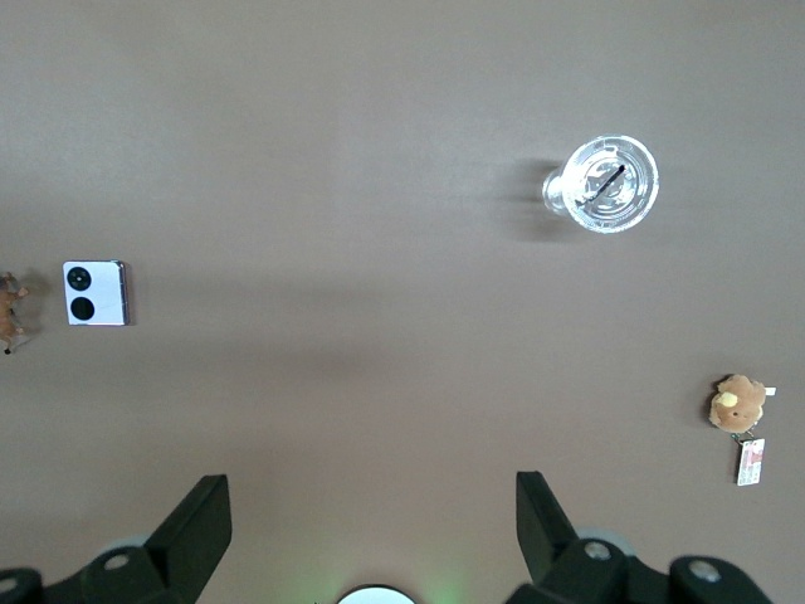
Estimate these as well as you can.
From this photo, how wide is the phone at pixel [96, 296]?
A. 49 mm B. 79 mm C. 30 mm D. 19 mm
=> B
